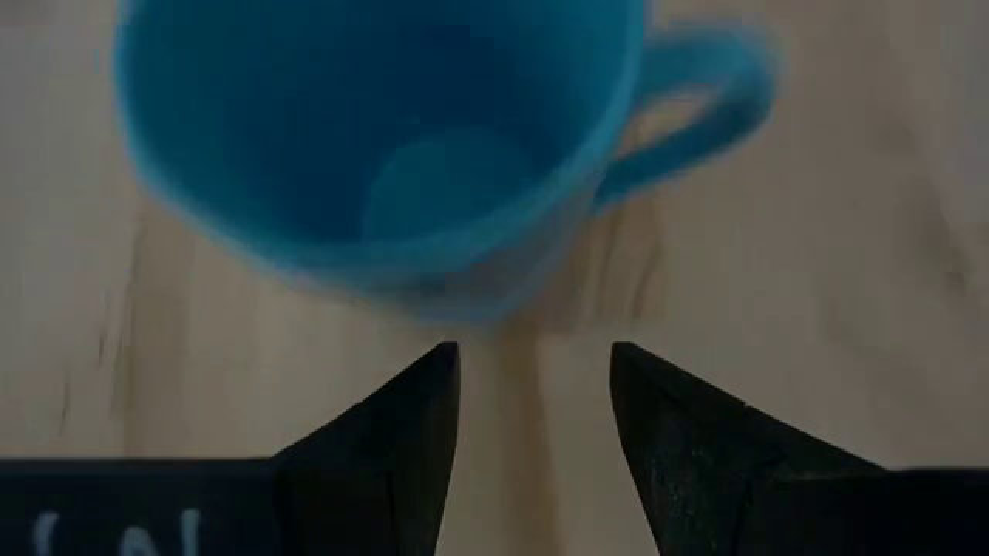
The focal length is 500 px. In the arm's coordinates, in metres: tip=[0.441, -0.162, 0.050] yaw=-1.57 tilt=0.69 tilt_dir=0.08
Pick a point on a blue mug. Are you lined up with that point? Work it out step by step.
Blue mug: at (379, 136)
Spot straight below the gripper: (541, 395)
Error right in the picture ≈ -0.046 m
Error up in the picture ≈ 0.070 m
Picture right, in the arm's axes = (cos(yaw), sin(yaw)) = (cos(-1.57), sin(-1.57)) = (0.001, -1.000)
Picture up, in the arm's axes = (-sin(yaw), cos(yaw)) = (1.000, 0.001)
Move = error right · picture right + error up · picture up = -0.046 · (0.001, -1.000) + 0.070 · (1.000, 0.001) = (0.070, 0.046) m
New position = tip + move = (0.441, -0.162) + (0.070, 0.046) = (0.511, -0.116) m
Distance to move = √(0.070² + 0.046²) = 0.084 m
Lined up (within 0.02 m)? 0.084 ≥ 0.02, so no
